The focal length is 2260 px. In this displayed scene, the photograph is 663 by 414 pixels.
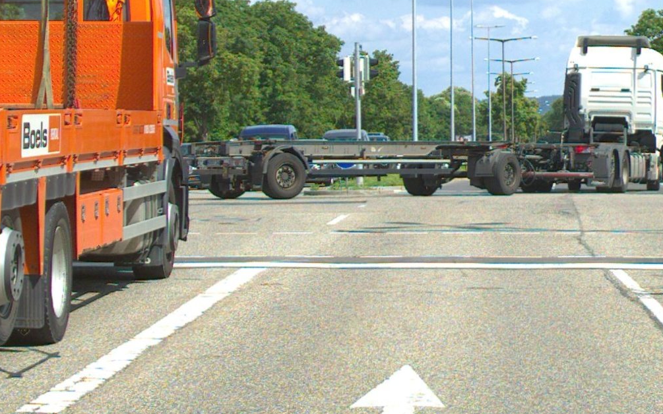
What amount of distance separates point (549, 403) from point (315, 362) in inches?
102

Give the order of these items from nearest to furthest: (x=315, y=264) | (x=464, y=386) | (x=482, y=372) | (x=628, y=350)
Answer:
(x=464, y=386), (x=482, y=372), (x=628, y=350), (x=315, y=264)

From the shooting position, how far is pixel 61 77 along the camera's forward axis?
19.6 metres

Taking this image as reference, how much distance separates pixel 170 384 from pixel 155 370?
32.1 inches

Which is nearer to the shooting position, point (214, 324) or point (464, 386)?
point (464, 386)

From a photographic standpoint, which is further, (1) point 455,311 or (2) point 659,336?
(1) point 455,311

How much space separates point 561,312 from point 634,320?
1.00 metres

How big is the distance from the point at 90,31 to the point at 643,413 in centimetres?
947

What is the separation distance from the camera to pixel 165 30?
64.2 ft

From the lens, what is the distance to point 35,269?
13597 millimetres

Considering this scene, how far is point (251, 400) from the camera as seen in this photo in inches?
472

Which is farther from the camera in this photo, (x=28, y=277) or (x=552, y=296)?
(x=552, y=296)

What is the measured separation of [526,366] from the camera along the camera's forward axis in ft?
44.0

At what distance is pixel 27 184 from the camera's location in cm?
1310

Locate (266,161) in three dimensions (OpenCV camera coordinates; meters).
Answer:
(-1.24, -0.85, 43.12)

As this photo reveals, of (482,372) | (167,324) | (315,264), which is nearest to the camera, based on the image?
(482,372)

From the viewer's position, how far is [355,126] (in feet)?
145

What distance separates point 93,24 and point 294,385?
25.2 ft

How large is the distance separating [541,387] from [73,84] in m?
8.21

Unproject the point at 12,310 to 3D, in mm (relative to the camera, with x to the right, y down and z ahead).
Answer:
(-1777, 572, 12752)

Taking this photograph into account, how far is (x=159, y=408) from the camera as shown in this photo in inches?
463

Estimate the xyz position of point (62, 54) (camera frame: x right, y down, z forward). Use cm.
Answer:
(-231, -131, 1959)

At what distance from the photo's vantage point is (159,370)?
13530mm
